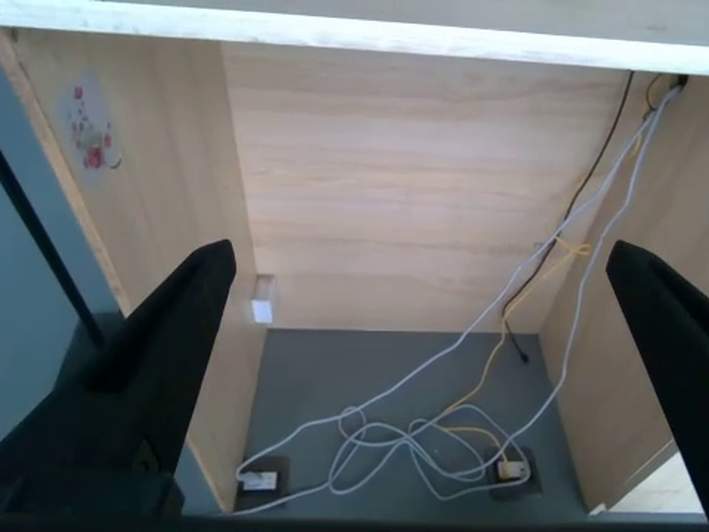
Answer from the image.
I'm trying to tell which is farther from the camera, pixel (x=559, y=84) or pixel (x=409, y=374). Tell me briefly.
Comparing pixel (x=559, y=84) with pixel (x=409, y=374), the object at greater depth is pixel (x=409, y=374).
camera to pixel (x=300, y=272) distance pls
Tell me briefly.
Pixel (x=300, y=272) lies at roughly 1122 mm from the camera.
Check whether the distance from the camera to pixel (x=461, y=76) exceeds 330 mm. (Y/N)
Y
